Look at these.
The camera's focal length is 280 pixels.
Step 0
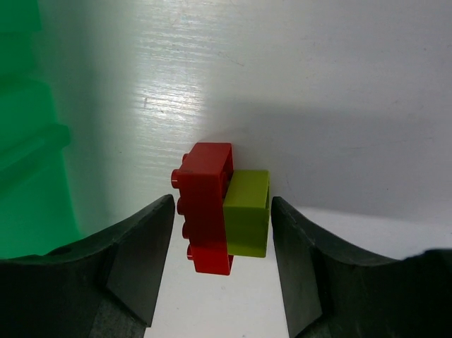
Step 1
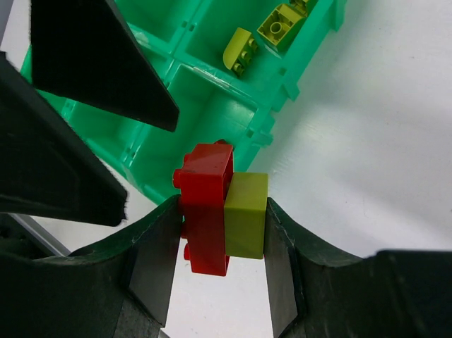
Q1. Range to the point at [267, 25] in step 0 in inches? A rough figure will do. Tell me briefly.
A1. Maybe 4 inches.

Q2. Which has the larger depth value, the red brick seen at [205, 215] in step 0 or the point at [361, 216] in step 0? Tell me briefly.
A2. the point at [361, 216] in step 0

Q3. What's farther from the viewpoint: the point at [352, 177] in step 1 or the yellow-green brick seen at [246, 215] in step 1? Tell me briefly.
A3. My answer is the point at [352, 177] in step 1.

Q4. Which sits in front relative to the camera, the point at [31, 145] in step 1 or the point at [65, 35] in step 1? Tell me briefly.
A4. The closer one is the point at [31, 145] in step 1.

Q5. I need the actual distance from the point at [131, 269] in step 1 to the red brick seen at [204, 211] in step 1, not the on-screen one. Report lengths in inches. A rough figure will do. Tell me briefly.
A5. Around 2 inches.

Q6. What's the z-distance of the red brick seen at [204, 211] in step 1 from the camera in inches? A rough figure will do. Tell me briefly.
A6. It's roughly 5 inches from the lens.

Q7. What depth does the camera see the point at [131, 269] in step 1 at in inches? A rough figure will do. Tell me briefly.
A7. Close to 3 inches.

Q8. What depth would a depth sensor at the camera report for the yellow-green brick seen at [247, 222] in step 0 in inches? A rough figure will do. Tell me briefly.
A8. Its depth is about 5 inches.

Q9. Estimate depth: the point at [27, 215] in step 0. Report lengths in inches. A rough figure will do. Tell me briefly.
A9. It's 5 inches away.

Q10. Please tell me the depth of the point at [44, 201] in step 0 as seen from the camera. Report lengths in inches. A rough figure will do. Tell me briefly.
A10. About 6 inches.

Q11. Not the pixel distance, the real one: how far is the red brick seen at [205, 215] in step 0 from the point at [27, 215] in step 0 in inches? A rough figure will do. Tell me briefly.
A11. The distance is about 4 inches.

